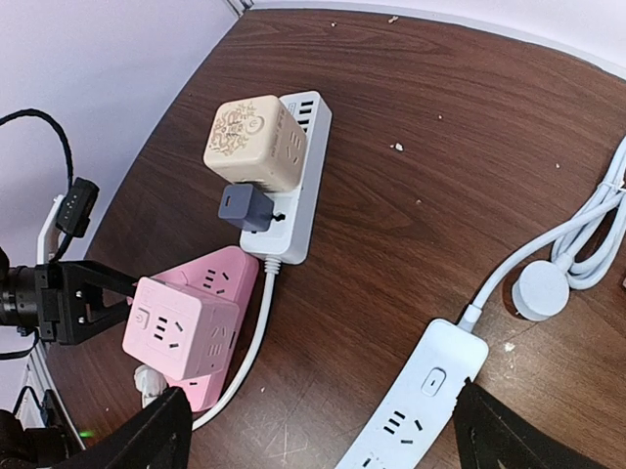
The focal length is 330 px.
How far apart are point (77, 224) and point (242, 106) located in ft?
0.583

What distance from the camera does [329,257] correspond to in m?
0.270

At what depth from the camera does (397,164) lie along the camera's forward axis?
0.271 metres

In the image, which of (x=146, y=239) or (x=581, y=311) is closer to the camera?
(x=581, y=311)

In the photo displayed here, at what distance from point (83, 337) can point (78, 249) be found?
0.942 feet

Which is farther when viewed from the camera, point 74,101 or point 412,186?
point 74,101

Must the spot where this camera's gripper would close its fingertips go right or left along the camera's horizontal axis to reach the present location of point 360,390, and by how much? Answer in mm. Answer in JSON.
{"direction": "right", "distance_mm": 30}

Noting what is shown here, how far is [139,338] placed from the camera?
0.204 meters

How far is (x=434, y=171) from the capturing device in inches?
10.09

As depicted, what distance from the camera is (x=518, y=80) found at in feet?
0.814

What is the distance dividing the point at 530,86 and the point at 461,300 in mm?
207

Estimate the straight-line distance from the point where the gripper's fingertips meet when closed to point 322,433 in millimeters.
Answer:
167

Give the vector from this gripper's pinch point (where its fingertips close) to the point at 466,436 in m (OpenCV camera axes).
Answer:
(0.044, 0.008, -0.010)

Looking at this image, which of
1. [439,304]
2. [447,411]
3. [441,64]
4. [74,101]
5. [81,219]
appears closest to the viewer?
[447,411]

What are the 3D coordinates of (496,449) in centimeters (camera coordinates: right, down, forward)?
(4.7, 5.7, 6.5)

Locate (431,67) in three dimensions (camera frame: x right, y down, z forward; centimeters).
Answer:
(11.3, -16.3, 28.8)

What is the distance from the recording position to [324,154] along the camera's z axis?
0.287 metres

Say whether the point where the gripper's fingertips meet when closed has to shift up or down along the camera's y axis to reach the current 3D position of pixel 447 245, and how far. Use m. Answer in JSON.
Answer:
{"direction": "up", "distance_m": 0.045}

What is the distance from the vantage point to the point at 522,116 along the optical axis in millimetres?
238

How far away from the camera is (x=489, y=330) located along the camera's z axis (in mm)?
204

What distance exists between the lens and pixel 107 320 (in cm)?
23.2

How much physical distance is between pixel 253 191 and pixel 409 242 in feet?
0.404

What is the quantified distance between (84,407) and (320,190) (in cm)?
43.6

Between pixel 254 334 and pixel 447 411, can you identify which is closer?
pixel 447 411

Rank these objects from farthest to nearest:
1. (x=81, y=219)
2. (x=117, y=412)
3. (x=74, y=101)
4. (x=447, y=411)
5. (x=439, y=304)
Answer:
(x=74, y=101), (x=117, y=412), (x=81, y=219), (x=439, y=304), (x=447, y=411)

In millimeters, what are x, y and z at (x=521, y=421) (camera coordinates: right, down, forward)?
(52, 48, 64)

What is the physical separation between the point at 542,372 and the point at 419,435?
3.79 inches
